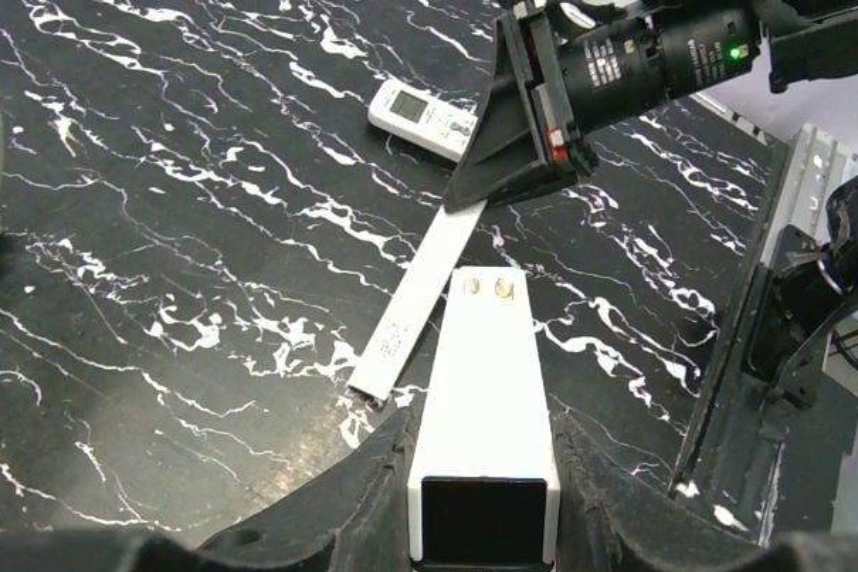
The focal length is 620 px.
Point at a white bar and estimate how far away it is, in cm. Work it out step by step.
Pixel: (444, 242)
Opposite edges: (365, 393), (459, 211)
Size in pixels = sqrt((459 - 365)**2 + (393 - 211)**2) = 205 px
Actual size ~ 13.6 cm
Depth = focal length * actual size / size in pixels = 620 * 13.6 / 205 = 41.1 cm
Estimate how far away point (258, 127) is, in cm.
46.8
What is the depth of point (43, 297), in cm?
35.9
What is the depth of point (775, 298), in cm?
53.9
